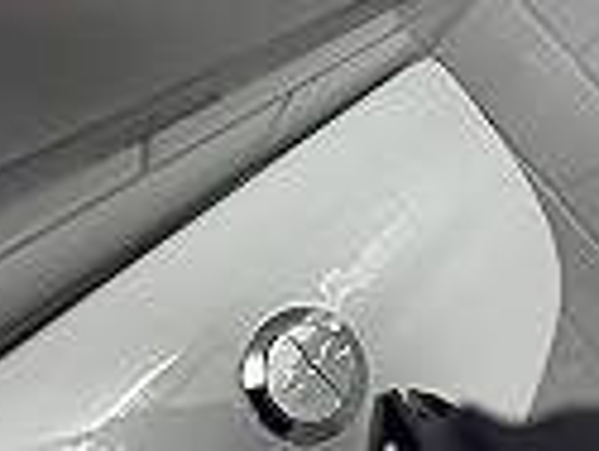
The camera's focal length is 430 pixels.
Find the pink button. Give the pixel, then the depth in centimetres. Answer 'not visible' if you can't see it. not visible
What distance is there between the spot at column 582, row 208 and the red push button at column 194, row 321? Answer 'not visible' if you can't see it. not visible
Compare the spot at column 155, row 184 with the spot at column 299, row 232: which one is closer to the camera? The nearer one is the spot at column 155, row 184.
